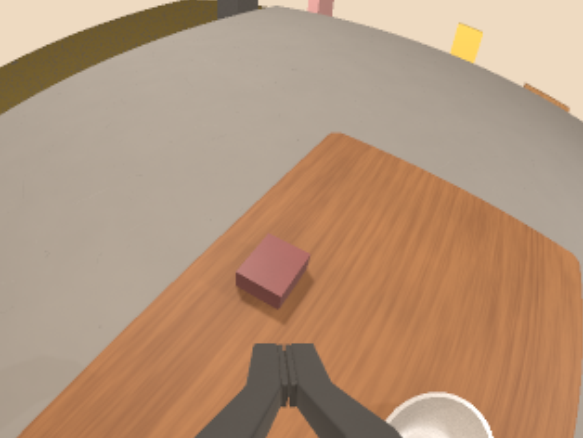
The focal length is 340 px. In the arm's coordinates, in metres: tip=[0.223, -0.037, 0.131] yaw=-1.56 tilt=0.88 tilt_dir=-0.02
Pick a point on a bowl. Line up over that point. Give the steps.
Bowl: at (446, 437)
Spot straight below the gripper: (270, 397)
Offset right in the image ≈ 0.108 m
Offset up in the image ≈ -0.038 m
Image right, in the arm's axes = (cos(yaw), sin(yaw)) = (cos(-1.56), sin(-1.56)) = (0.011, -1.000)
Image up, in the arm's axes = (-sin(yaw), cos(yaw)) = (1.000, 0.011)
Move = offset right × image right + offset up × image up = 0.108 × (0.011, -1.000) + (-0.038) × (1.000, 0.011) = (-0.037, -0.108) m
Target = tip + move = (0.223, -0.037) + (-0.037, -0.108) = (0.186, -0.145) m
Length of the move = √((-0.037)² + (-0.108)²) = 0.114 m
Lined up before the move (within 0.02 m)? 0.114 ≥ 0.02, so no
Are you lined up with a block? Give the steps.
Block: at (272, 271)
Spot straight below the gripper: (270, 397)
Offset right in the image ≈ 0.001 m
Offset up in the image ≈ 0.079 m
Image right, in the arm's axes = (cos(yaw), sin(yaw)) = (cos(-1.56), sin(-1.56)) = (0.011, -1.000)
Image up, in the arm's axes = (-sin(yaw), cos(yaw)) = (1.000, 0.011)
Move = offset right × image right + offset up × image up = 0.001 × (0.011, -1.000) + 0.079 × (1.000, 0.011) = (0.079, 0.000) m
Target = tip + move = (0.223, -0.037) + (0.079, 0.000) = (0.302, -0.037) m
Length of the move = √(0.079² + 0.000²) = 0.079 m
Lined up (within 0.02 m)? 0.079 ≥ 0.02, so no
